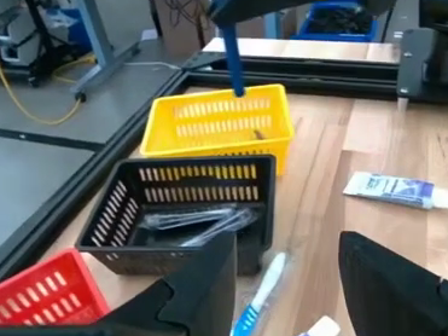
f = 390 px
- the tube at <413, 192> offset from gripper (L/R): right: 13.7 centimeters
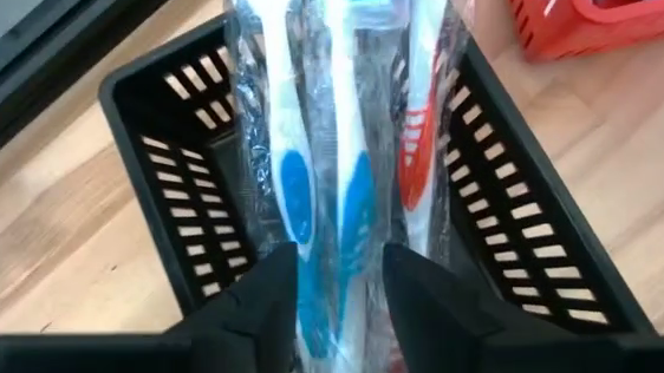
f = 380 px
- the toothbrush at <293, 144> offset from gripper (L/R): left: 1.4 centimeters
